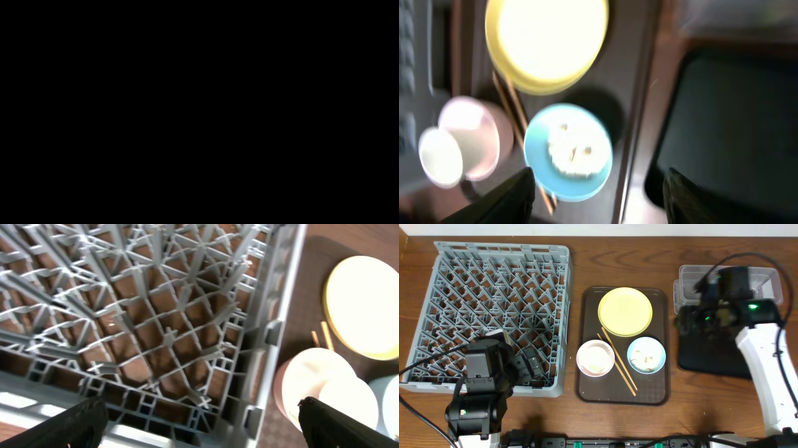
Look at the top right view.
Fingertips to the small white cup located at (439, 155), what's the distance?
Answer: The Euclidean distance from the gripper fingertips to the small white cup located at (439, 155) is 10.3 in.
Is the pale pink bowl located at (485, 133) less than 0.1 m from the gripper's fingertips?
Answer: No
